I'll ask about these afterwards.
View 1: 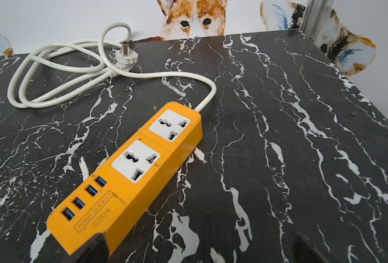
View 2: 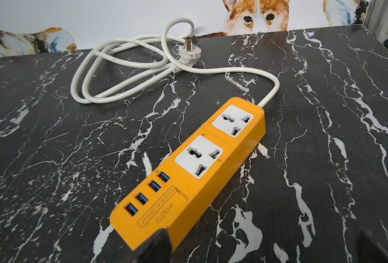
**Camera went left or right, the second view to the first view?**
Right

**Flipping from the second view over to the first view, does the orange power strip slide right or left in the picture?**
Left

